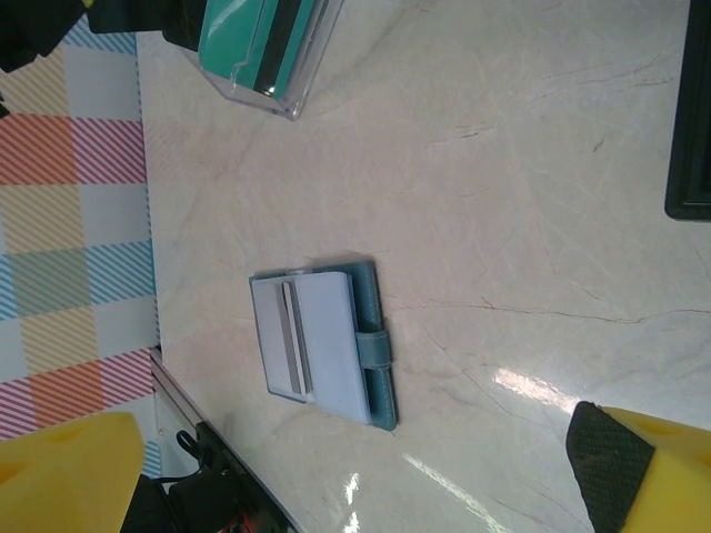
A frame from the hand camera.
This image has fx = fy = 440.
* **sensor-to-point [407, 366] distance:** 10.0 inches
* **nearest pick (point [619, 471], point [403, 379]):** point [619, 471]
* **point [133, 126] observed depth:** 24.2 inches
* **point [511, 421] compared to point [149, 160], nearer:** point [511, 421]
